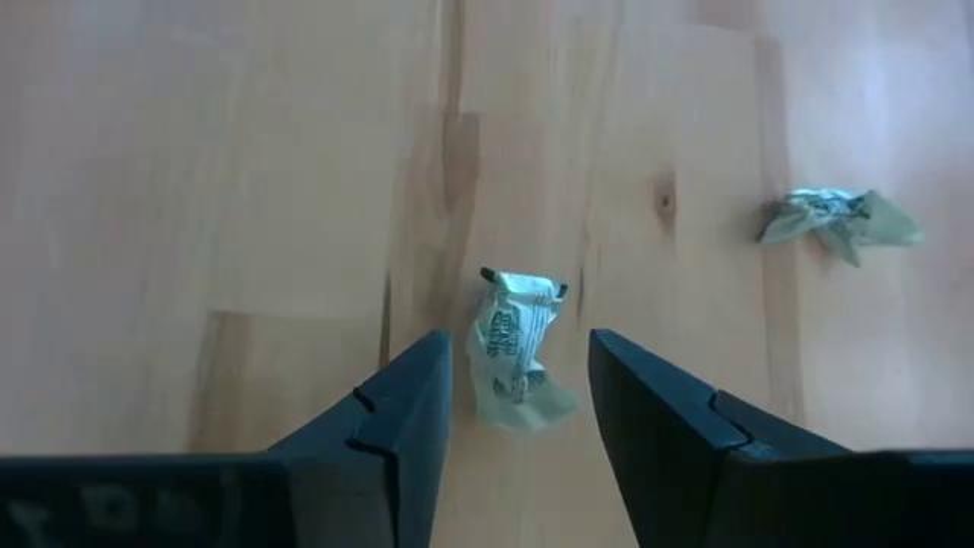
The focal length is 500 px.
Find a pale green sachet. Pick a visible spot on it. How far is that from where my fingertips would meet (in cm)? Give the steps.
Where the fingertips would meet: pixel (531, 357), depth ≈ 10.9 cm
Pale green sachet: pixel (854, 219), depth ≈ 15.6 cm
Ahead = object depth - fingertip depth = 15.6 - 10.9 = 4.7 cm
Right of the fingertips ≈ 10.8 cm
Down from the fingertips ≈ -3.5 cm
Straight-line distance = √(ahead² + right² + down²) = √(4.7² + 10.8² + (-3.5)²) = 12.3 cm
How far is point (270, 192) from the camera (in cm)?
13.1
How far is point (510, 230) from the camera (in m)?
0.14
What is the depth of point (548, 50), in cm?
15.6
